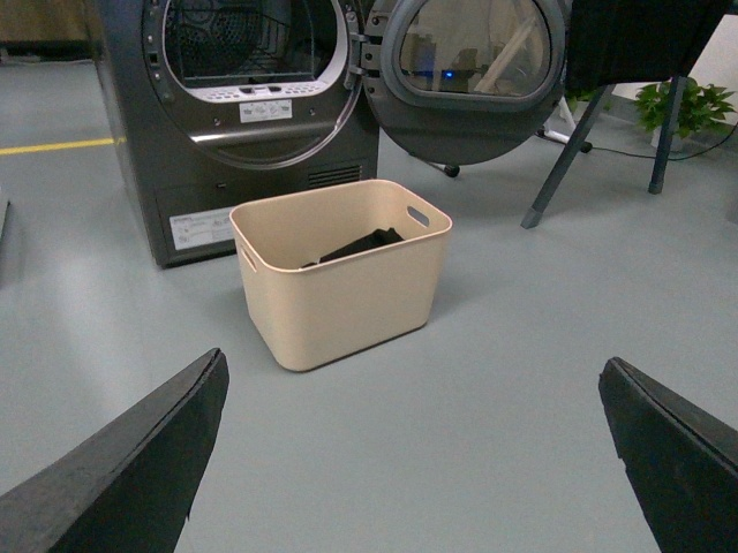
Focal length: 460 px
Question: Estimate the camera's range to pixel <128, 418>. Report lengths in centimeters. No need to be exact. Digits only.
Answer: 7

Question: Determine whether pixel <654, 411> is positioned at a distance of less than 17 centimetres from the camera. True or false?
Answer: True.

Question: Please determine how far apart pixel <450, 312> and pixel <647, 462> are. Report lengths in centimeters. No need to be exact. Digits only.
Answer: 96

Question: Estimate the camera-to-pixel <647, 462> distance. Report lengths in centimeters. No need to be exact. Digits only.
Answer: 9

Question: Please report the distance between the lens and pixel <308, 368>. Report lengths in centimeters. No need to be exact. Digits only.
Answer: 85

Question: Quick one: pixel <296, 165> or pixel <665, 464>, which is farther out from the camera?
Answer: pixel <296, 165>

